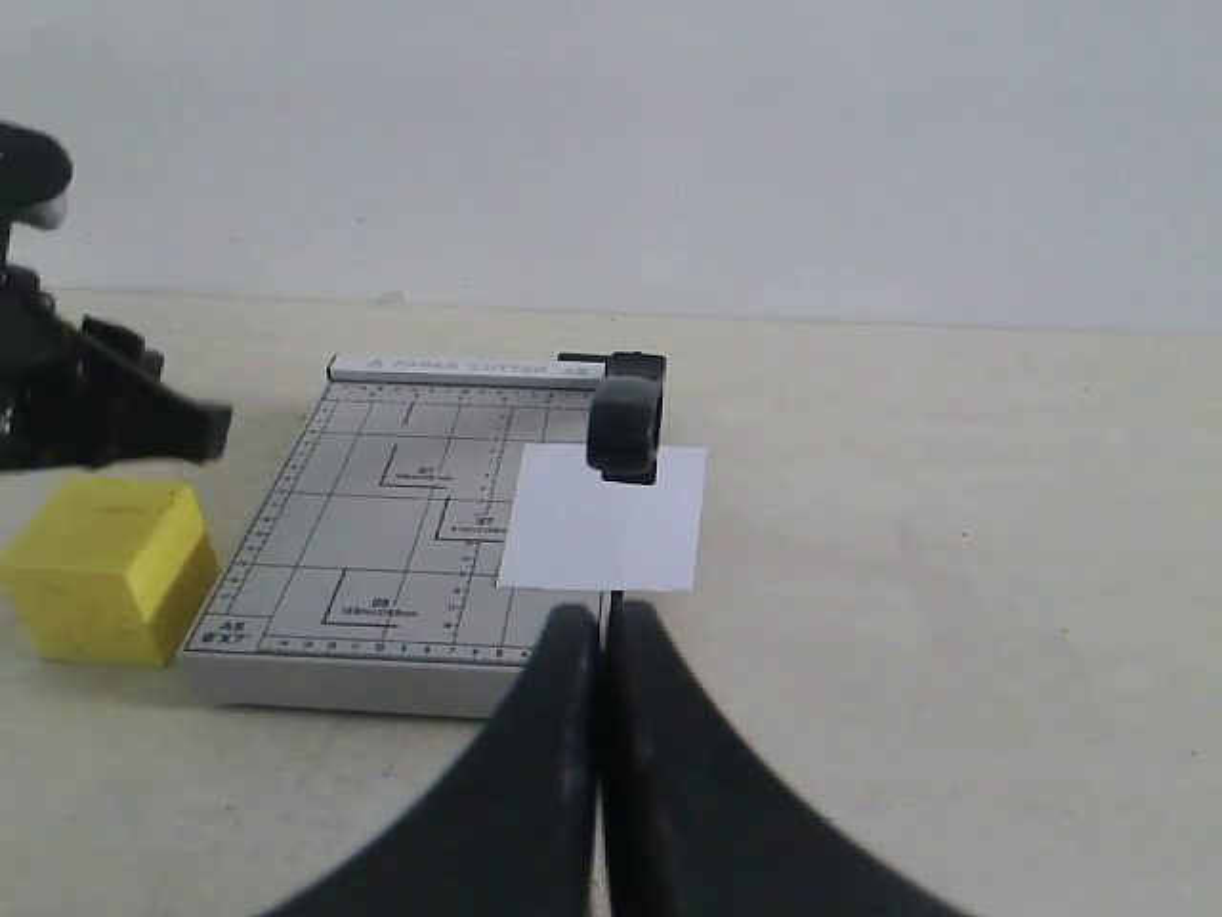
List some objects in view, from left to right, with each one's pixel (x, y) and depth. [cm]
1. yellow block: [119, 572]; 40.2 cm
2. gray paper cutter: [363, 577]; 42.7 cm
3. white paper sheet: [569, 528]; 45.2 cm

